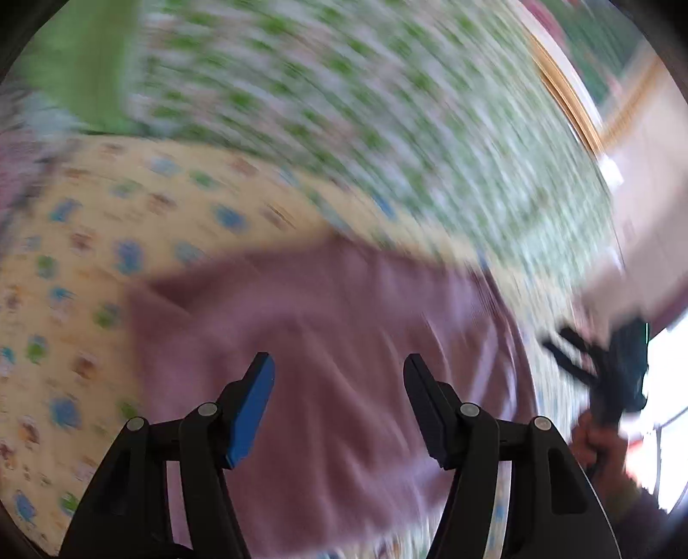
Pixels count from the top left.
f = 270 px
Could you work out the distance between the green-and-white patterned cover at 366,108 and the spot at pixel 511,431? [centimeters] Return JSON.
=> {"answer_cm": 30.5}
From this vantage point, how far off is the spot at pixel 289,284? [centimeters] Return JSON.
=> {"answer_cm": 22.3}
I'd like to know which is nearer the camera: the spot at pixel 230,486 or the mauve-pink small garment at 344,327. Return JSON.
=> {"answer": "spot at pixel 230,486"}
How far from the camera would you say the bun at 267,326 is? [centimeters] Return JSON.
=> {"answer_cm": null}
